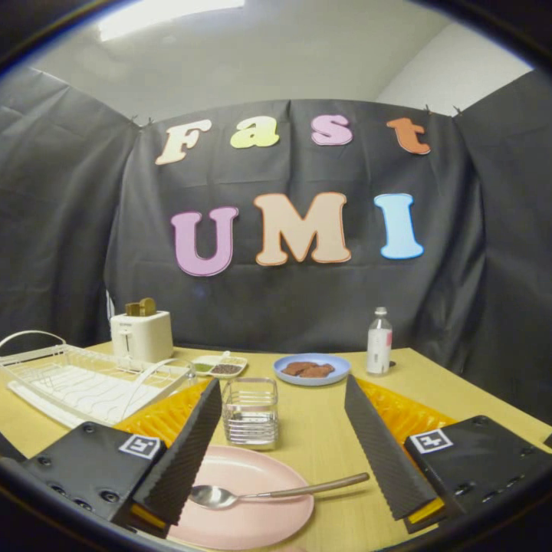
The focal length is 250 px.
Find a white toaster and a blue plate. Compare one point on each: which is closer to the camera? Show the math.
White toaster: pixel (138, 332), depth ~ 55.0 cm
Blue plate: pixel (312, 357), depth ~ 69.3 cm
Comparison: 55.0 < 69.3
Answer: white toaster
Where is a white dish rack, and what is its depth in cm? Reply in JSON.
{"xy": [87, 386], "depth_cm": 37.8}
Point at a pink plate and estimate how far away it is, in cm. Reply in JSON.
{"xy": [251, 470], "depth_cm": 20.7}
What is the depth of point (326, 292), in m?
0.93
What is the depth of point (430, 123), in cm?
83.6
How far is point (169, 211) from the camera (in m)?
1.03
